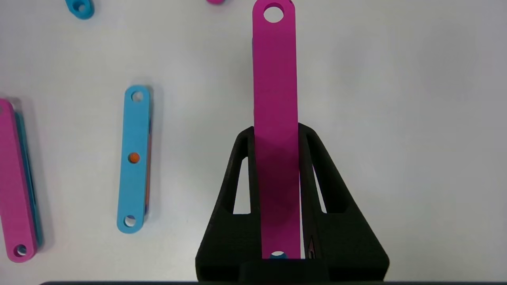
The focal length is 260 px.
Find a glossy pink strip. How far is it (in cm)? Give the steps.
Position in the image: (274, 99)
Edges: (254, 130), (298, 128)
Apparent size = sqrt((298 - 254)^2 + (130 - 128)^2) = 44 px
Physical size ≈ 2.1 cm
Distance = focal length * physical size / apparent size = 260 * 2.1 / 44 = 12.4 cm
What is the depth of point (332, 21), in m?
0.243
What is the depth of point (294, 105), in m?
0.124
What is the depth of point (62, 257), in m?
0.210
